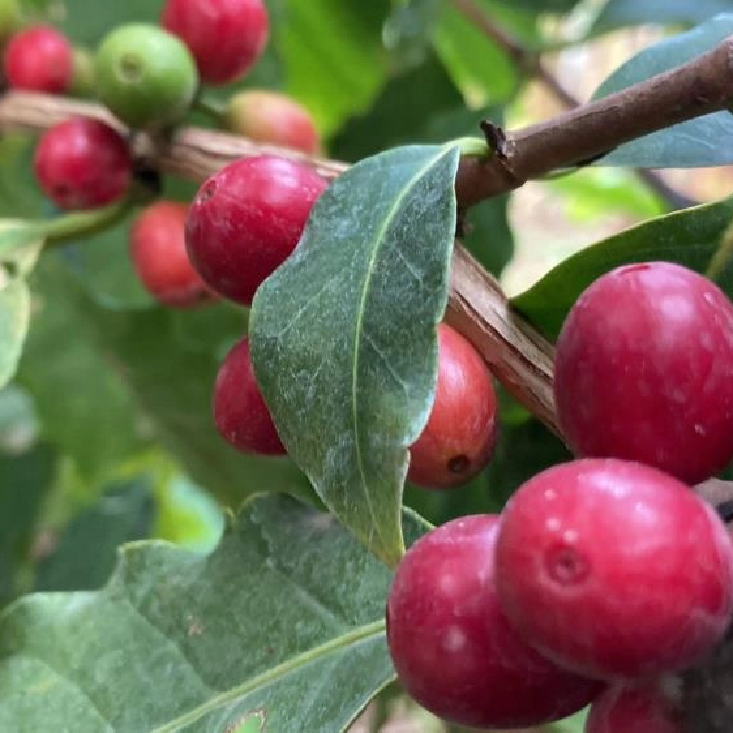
In the real world, how wide is the coffee cherry @ (x=616, y=569)? (in centimeters) approx. 1.4 centimeters
What would you say the width of the green coffee cherry @ (x=145, y=76) is? (in centimeters) approx. 1.3 centimeters
Is the green coffee cherry @ (x=145, y=76) or the coffee cherry @ (x=616, y=569) the nearer one? the coffee cherry
